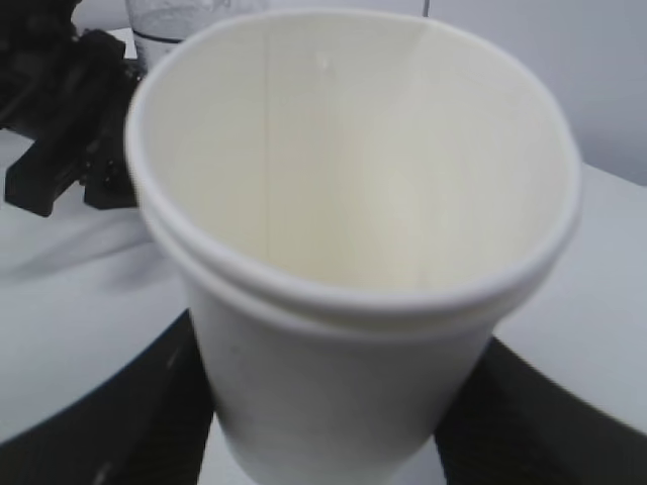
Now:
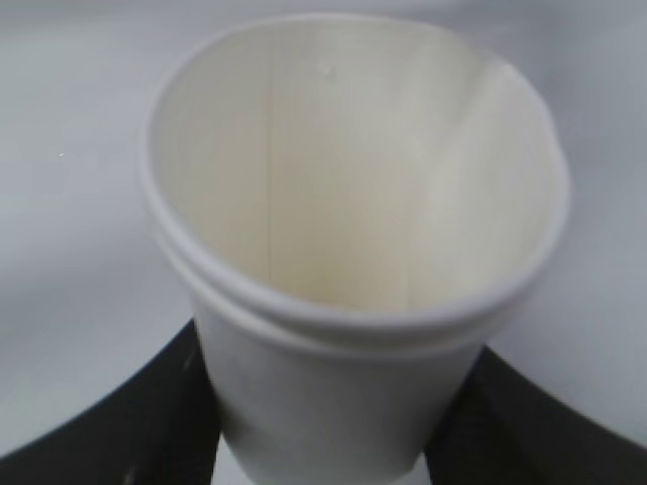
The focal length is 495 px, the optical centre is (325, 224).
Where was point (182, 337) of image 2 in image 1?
on the gripper
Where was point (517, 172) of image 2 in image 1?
[318, 210]
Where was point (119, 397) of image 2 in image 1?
on the gripper
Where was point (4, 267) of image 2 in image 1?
out of view
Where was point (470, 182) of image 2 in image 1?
[295, 229]
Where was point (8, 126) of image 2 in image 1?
out of view
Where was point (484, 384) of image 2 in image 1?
on the gripper
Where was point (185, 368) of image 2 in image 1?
on the gripper
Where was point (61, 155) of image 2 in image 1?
out of view
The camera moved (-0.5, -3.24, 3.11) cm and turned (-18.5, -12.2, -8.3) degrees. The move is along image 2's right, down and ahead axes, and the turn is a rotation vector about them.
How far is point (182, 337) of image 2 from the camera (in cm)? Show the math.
Same point in image 1: it moves with the camera, so can't triangulate
Depth ≈ 9.6 cm
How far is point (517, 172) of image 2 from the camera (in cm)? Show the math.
Same point in image 1: (318, 210)
Lens distortion: small
Without the rotation = (318, 210) rotated by (18.5, 12.2, 8.3) degrees = (443, 48)
Shift in y = 48 - 172 = -124 px
Pixels from centre = 48 - 224 = -176 px
Depth = (focal length · move down - pixels from centre · move ahead) / shift = (495 · (-3.24) - (-176) · 3.11) / (-124) = (-1603.8 - (-547.36)) / (-124) = -1056.44 / (-124) = 8.5 cm
